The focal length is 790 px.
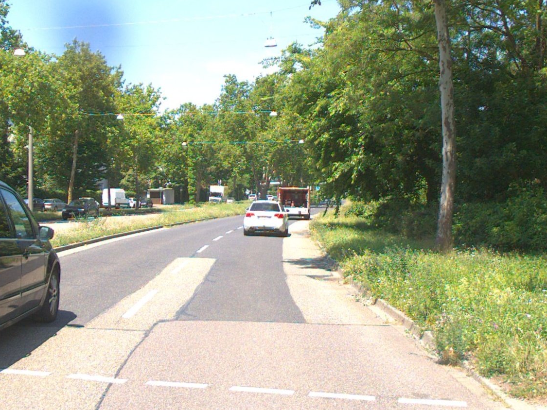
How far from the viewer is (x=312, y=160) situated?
3096 centimetres

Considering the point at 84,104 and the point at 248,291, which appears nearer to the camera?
the point at 248,291

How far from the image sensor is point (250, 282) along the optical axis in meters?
13.6

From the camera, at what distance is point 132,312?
9.91 meters

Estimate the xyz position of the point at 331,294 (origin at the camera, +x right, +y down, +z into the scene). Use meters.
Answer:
(0.91, 1.35, 12.47)

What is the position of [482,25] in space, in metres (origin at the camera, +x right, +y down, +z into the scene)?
(6.75, -5.56, 25.78)

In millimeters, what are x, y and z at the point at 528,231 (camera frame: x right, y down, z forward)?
(5980, 605, 18759)

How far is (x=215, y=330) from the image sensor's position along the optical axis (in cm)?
868

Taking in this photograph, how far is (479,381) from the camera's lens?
21.5 feet

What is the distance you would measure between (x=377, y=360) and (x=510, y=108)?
15.8 meters

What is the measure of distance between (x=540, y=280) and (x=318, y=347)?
4726mm

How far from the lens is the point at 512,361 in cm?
654

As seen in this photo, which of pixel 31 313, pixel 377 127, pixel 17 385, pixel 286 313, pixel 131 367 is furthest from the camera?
pixel 377 127

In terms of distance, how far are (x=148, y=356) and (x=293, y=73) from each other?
26961mm

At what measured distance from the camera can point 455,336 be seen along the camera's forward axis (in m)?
7.34

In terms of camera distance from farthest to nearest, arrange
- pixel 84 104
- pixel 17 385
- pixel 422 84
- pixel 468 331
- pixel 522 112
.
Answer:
pixel 84 104, pixel 422 84, pixel 522 112, pixel 468 331, pixel 17 385

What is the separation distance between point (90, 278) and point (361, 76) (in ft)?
53.1

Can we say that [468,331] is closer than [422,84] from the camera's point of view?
Yes

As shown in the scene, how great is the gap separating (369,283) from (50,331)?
5791 mm

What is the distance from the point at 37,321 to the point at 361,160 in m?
21.5

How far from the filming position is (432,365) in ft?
23.1

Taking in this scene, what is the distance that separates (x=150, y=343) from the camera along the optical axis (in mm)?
7854

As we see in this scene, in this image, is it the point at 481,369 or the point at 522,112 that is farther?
the point at 522,112
